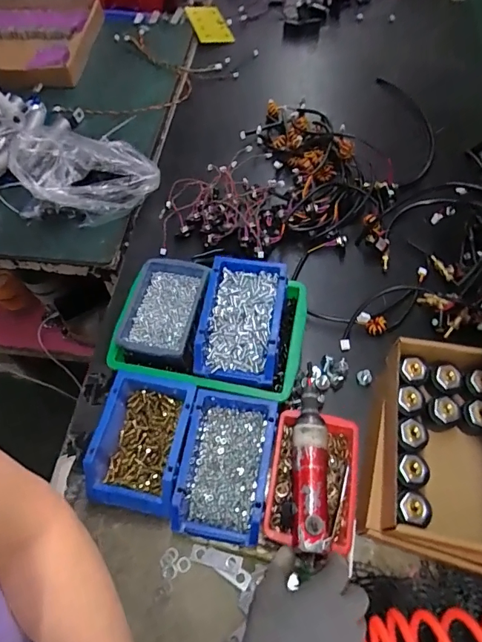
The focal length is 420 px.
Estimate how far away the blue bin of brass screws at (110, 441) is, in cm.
52.7
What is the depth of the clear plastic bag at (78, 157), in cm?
72.4
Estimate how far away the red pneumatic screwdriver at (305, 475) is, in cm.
46.6
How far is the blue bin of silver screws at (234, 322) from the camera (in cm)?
54.4
